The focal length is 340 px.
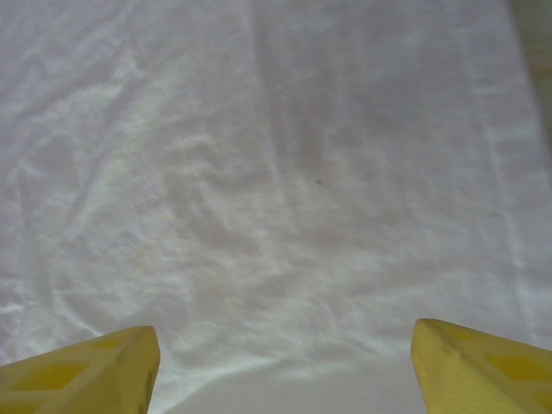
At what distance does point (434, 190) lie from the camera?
161mm

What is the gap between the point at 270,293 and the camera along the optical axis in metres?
0.195

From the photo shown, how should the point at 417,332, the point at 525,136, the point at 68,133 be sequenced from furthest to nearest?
the point at 68,133 → the point at 525,136 → the point at 417,332

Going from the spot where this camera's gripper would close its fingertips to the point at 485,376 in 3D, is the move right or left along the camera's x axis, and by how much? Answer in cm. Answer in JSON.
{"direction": "right", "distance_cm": 3.7}

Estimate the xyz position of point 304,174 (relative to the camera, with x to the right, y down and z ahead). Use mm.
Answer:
(14, -18, 183)

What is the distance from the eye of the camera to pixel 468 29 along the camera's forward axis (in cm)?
15.0

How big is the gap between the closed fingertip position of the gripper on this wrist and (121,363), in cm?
4.1

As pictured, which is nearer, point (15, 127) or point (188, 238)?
point (188, 238)

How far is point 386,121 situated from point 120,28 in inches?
7.12

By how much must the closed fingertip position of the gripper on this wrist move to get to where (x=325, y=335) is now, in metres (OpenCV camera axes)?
(0.024, 0.035, 0.093)

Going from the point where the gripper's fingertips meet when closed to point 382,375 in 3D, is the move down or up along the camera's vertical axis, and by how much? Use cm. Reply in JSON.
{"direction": "down", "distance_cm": 5.3}

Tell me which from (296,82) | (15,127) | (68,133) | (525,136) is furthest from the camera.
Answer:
(15,127)

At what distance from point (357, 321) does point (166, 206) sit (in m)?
0.135

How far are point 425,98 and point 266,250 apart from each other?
114 mm

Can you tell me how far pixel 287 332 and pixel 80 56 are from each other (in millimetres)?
230

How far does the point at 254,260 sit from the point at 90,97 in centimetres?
16.1

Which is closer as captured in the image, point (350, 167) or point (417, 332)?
point (417, 332)

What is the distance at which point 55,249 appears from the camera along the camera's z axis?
257 millimetres

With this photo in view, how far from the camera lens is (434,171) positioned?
160 millimetres

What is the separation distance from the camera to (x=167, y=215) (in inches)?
8.51

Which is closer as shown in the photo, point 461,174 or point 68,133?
point 461,174

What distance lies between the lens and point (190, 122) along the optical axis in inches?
8.04

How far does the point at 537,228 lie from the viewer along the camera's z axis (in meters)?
0.147

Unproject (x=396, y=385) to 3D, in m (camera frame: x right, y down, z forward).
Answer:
(0.062, 0.093, 0.174)

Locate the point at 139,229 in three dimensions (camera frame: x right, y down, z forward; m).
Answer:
(-0.094, 0.015, 0.225)

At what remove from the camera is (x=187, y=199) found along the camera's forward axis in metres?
0.210

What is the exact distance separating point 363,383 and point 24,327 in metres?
0.276
